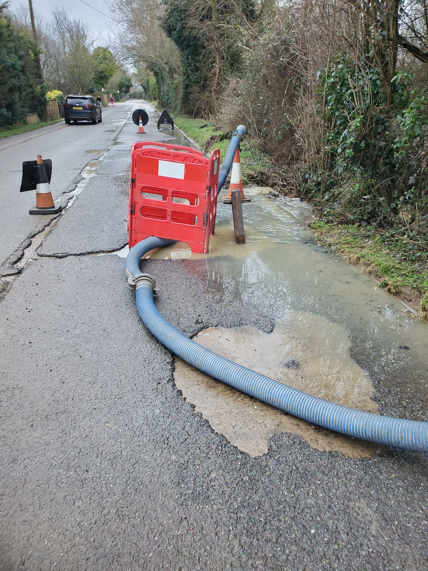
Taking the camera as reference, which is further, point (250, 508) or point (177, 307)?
point (177, 307)

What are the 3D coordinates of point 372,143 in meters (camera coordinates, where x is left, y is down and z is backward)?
(-2.11, -1.88, -5.54)

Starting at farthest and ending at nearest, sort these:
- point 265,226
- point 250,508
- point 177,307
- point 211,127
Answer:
point 211,127, point 265,226, point 177,307, point 250,508

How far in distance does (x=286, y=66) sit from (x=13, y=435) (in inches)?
328

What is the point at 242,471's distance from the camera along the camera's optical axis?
2.15m

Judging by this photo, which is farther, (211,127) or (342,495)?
(211,127)

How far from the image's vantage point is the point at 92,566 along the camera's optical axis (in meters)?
1.71

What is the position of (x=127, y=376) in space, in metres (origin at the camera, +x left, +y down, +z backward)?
(0.60, 0.64, -2.90)

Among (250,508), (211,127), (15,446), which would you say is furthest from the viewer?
(211,127)

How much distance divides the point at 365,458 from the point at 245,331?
1.47m

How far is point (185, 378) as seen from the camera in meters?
2.92

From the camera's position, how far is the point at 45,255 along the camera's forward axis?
5.14 meters

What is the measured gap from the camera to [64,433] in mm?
2406

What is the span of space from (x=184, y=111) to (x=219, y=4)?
8751mm

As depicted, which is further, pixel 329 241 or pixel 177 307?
pixel 329 241

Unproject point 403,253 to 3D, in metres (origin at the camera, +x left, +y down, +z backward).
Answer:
(-2.20, -0.37, -4.81)

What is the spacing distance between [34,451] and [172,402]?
32.6 inches

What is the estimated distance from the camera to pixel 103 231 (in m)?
6.05

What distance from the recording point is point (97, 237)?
5.81 meters

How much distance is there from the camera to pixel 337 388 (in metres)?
2.79

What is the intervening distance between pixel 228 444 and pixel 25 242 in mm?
4472

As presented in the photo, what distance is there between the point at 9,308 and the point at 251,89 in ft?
27.1

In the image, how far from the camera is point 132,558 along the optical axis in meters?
1.74
